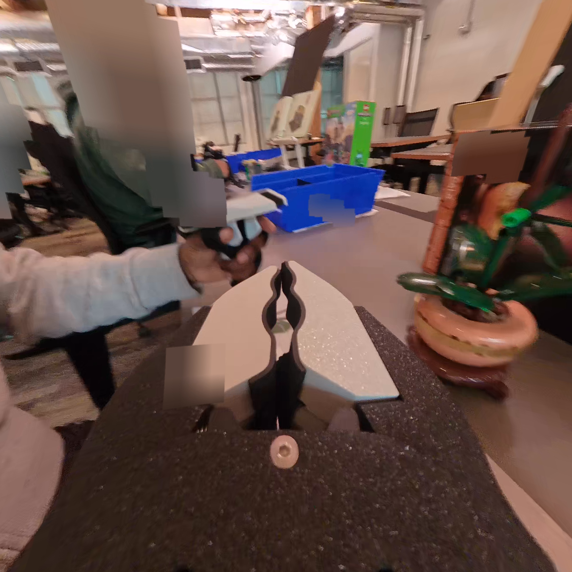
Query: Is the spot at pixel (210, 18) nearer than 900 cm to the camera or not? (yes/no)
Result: yes
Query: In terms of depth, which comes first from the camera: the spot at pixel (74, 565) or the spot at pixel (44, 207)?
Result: the spot at pixel (74, 565)
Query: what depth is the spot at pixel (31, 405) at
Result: 104.2 cm
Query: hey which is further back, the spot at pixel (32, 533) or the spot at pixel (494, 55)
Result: the spot at pixel (494, 55)
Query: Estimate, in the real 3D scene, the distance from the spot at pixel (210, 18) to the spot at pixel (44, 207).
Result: 443.8 cm
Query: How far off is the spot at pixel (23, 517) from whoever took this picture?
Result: 18.6 cm
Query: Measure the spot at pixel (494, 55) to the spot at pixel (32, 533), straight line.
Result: 575.2 cm
